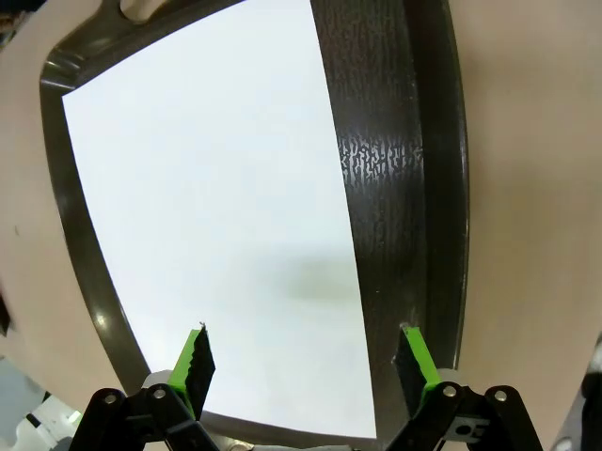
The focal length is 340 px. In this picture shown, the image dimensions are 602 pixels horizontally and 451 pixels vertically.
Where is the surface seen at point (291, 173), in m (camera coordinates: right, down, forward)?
(-0.006, -0.031, 0.177)

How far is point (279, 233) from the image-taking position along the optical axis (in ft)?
0.628

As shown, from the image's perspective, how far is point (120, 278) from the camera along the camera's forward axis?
0.257m

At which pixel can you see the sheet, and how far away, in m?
(215, 215), 0.202 m

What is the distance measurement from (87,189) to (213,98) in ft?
0.481

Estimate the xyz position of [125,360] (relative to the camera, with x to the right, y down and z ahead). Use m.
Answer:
(-0.167, 0.120, 0.277)

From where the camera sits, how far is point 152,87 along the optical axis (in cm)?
19.0

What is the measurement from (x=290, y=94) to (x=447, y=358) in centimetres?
17.0

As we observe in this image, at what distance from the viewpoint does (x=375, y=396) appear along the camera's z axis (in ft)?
0.678

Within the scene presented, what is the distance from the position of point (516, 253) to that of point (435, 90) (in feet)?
0.306

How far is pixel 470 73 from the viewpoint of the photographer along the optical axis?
136 millimetres

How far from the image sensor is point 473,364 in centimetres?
18.2

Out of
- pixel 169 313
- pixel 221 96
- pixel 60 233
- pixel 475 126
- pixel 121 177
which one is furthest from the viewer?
pixel 60 233

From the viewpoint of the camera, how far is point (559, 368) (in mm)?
161

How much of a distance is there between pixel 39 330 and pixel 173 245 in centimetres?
40.3

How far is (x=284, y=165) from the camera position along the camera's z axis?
17.7 centimetres

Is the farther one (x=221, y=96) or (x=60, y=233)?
(x=60, y=233)

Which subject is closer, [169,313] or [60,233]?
[169,313]
